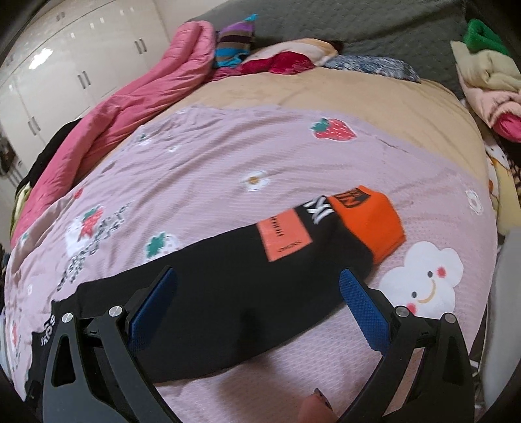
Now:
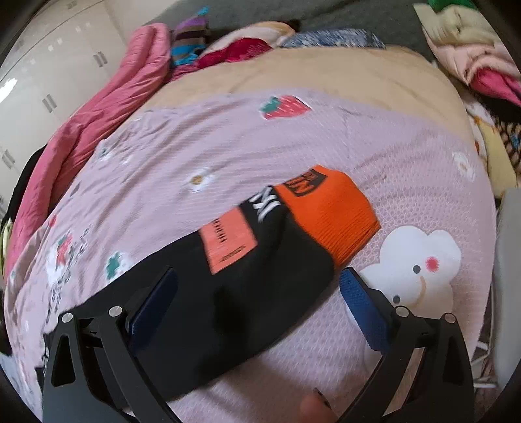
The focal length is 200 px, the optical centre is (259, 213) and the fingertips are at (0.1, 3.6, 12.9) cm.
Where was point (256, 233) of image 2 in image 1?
[310, 232]
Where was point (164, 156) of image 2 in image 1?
[219, 153]
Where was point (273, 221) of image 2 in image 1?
[327, 225]
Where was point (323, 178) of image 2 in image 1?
[366, 196]
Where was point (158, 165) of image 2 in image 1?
[212, 160]
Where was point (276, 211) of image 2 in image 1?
[330, 217]
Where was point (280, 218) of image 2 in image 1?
[332, 223]
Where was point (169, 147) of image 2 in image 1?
[225, 146]
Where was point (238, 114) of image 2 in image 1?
[291, 128]
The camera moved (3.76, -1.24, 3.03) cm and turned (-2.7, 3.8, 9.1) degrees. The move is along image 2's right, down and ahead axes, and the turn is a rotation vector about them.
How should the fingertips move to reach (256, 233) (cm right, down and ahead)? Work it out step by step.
Match in image 1: (310, 232)
Lens distortion: small
Without the rotation = (310, 232) rotated by (2.7, -3.8, -9.1) degrees = (298, 215)
Parallax in x = 298 - 256 = 42 px
Pixels from centre = 298 - 259 = 39 px
Depth = (focal length × move right - pixels from centre × move ahead) / parallax = (200 × 3.76 - 39 × 3.03) / 42 = (752 - 118.17) / 42 = 633.83 / 42 = 15.1 cm
Right of the camera = (x - centre x) × depth / focal length = (256 - 259) × 15.1 / 200 = -0.2 cm
Down from the camera = (y - centre y) × depth / focal length = (233 - 213) × 15.1 / 200 = 1.5 cm
From the fingertips = (right, down, depth) - fingertips = (-0.2, 1.5, 15.1) - (0.1, 3.6, 12.9) = (-0.3, -2.1, 2.2) cm
Between the fingers? no
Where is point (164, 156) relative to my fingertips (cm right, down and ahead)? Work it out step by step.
Match in image 1: (219, 153)
Lens distortion: too large to triangulate
Depth by eye ≈ 25.0 cm
Right of the camera ≈ -13.2 cm
Down from the camera ≈ -8.0 cm
From the fingertips = (right, down, depth) - fingertips = (-13.2, -8.0, 25.0) - (0.1, 3.6, 12.9) = (-13.3, -11.6, 12.1) cm
Between the fingers? no
